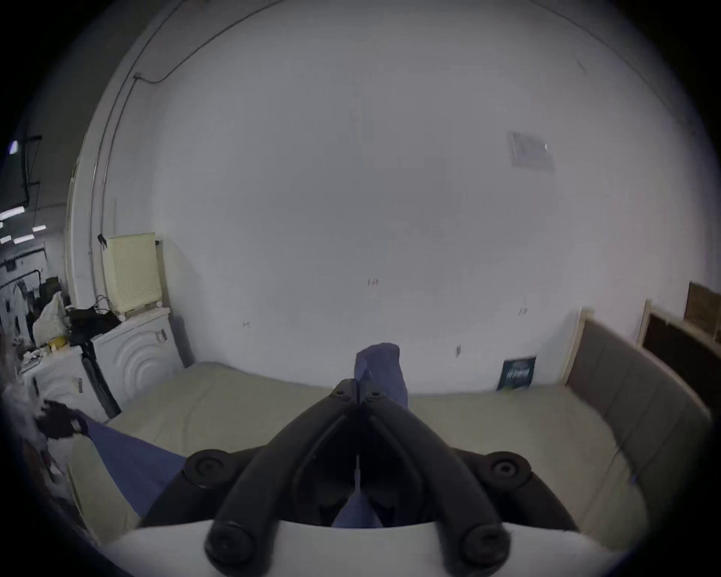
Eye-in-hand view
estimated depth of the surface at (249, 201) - 32 in
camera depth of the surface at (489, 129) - 22 in
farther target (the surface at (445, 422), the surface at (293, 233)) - The surface at (293, 233)
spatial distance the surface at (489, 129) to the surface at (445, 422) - 44 in
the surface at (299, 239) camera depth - 32 in
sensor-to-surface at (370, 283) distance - 31 in
